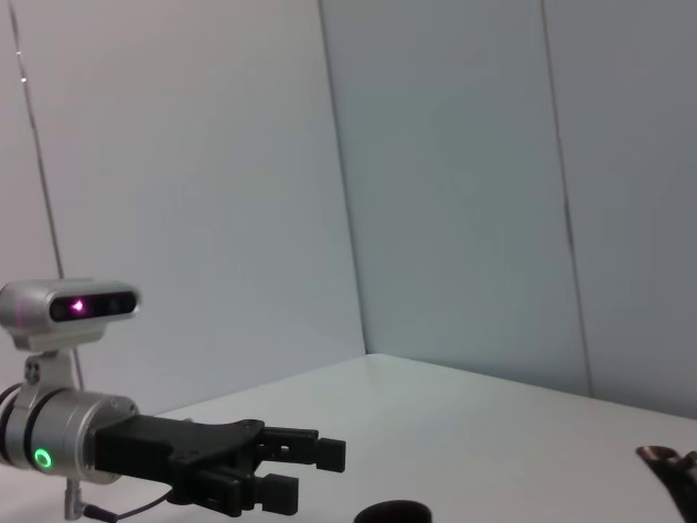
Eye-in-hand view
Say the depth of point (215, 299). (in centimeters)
89.5
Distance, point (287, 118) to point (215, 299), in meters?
0.274
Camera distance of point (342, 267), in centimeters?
100.6
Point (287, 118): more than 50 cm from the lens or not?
yes
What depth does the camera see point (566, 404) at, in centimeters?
67.3
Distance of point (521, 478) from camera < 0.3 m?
no
